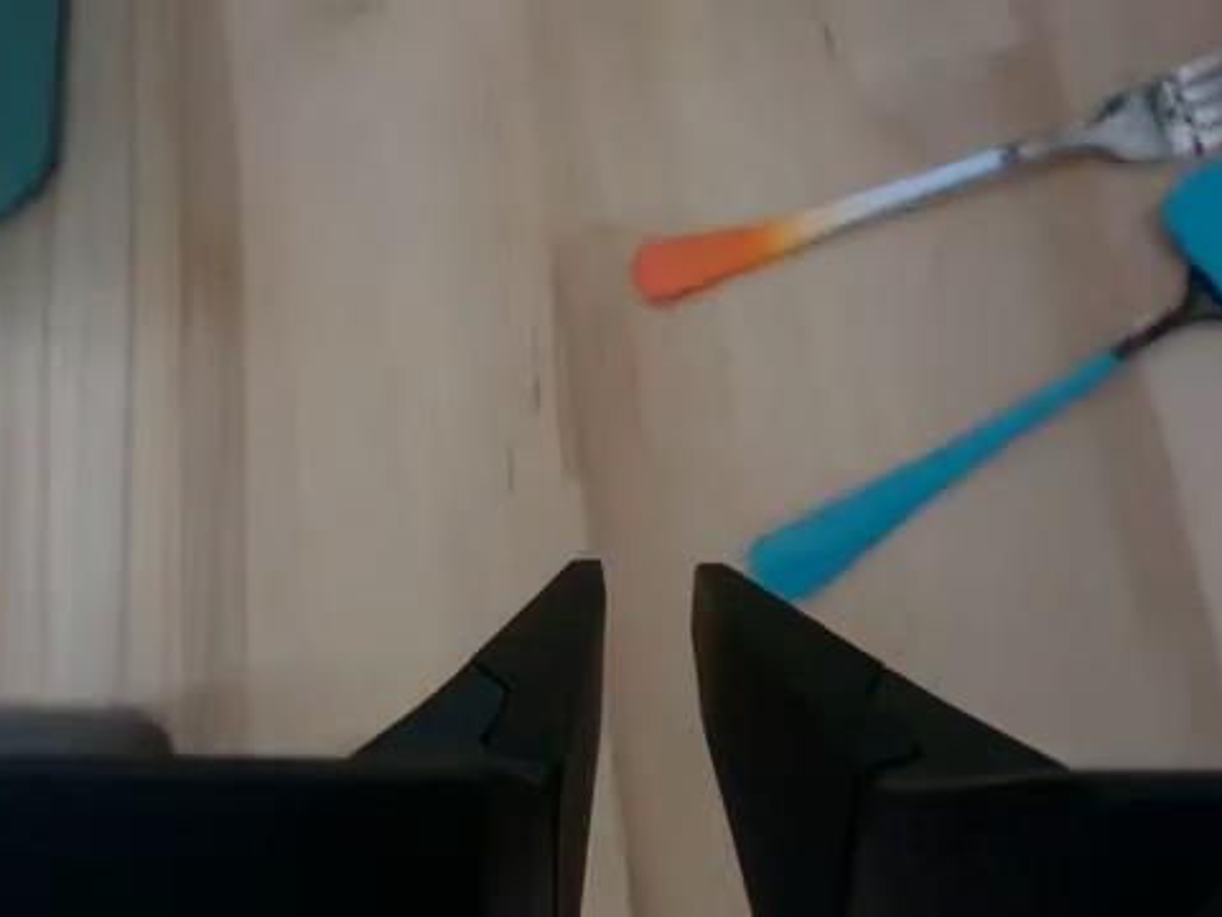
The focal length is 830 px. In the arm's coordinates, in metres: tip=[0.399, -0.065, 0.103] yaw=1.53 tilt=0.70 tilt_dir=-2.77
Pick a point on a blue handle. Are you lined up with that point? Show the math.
Blue handle: at (810, 551)
Going straight down, the gripper lands at: (763, 654)
Offset right in the picture: about 0.014 m
Offset up in the picture: about 0.025 m
Picture right, in the arm's axes = (cos(yaw), sin(yaw)) = (cos(1.53), sin(1.53)) = (0.041, 0.999)
Picture up, in the arm's axes = (-sin(yaw), cos(yaw)) = (-0.999, 0.041)
Move = offset right * picture right + offset up * picture up = 0.014 * (0.041, 0.999) + 0.025 * (-0.999, 0.041) = (-0.024, 0.015) m
Goal = tip + move = (0.399, -0.065) + (-0.024, 0.015) = (0.375, -0.050) m
Distance to move = sqrt((-0.024)^2 + 0.015^2) = 0.028 m
Lined up (within 0.02 m)? 0.028 >= 0.02, so no
